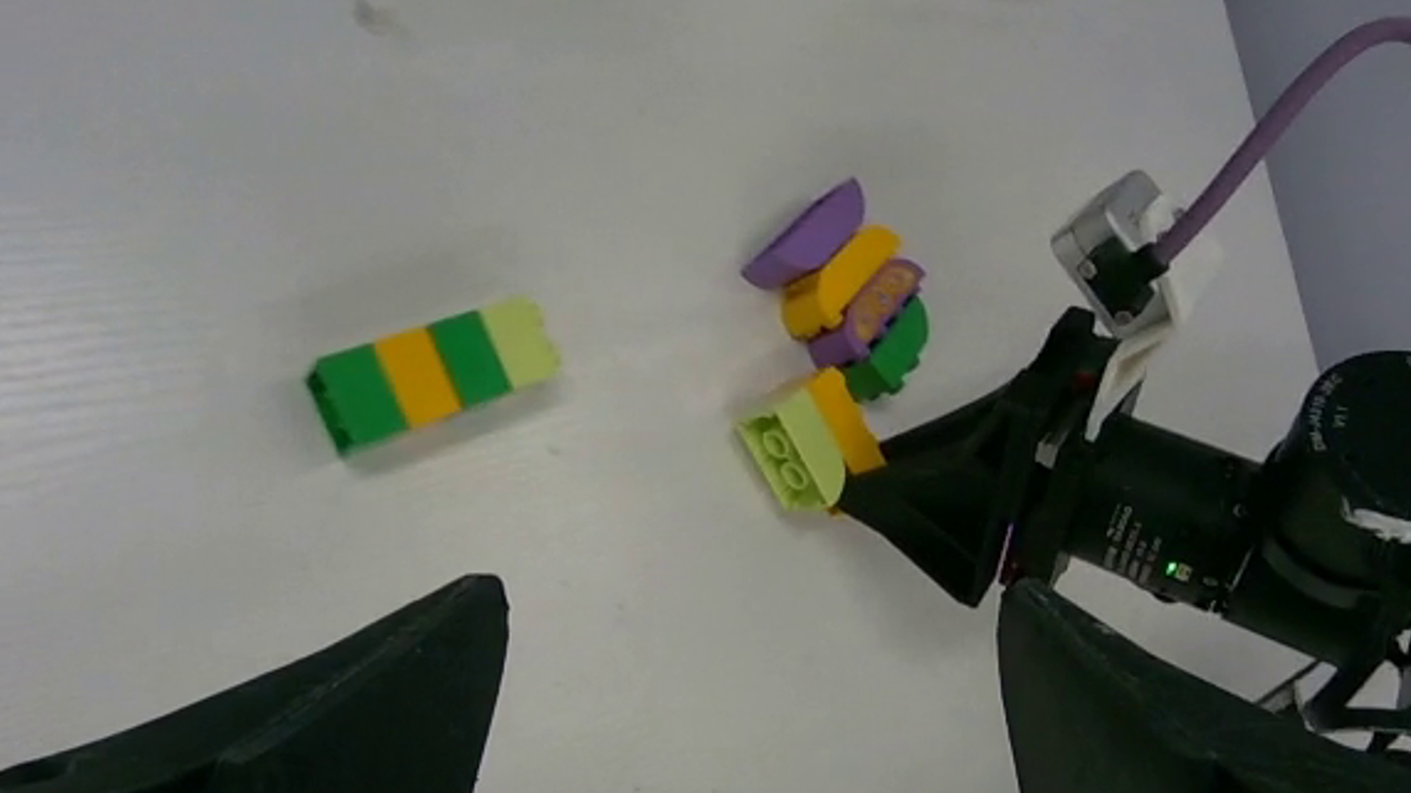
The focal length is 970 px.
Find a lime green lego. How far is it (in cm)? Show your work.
Location: (794, 445)
Opposite edges: (770, 406), (829, 507)
Apparent size = √((829 - 770)² + (507 - 406)²) = 117 px
Physical size ≈ 5.0 cm
Depth = focal length × physical size / apparent size = 970 × 5.0 / 117 = 41.5 cm
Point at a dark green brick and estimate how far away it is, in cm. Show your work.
Location: (463, 342)
Opposite edges: (452, 316), (487, 398)
Apparent size = √((487 - 452)² + (398 - 316)²) = 89 px
Physical size ≈ 3.1 cm
Depth = focal length × physical size / apparent size = 970 × 3.1 / 89 = 33.8 cm
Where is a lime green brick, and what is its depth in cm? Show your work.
Location: (512, 322)
Opposite edges: (505, 301), (539, 380)
Apparent size = √((539 - 505)² + (380 - 301)²) = 86 px
Physical size ≈ 3.1 cm
Depth = focal length × physical size / apparent size = 970 × 3.1 / 86 = 35.0 cm
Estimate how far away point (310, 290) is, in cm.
34.1
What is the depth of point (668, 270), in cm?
42.3
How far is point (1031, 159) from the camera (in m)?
0.563
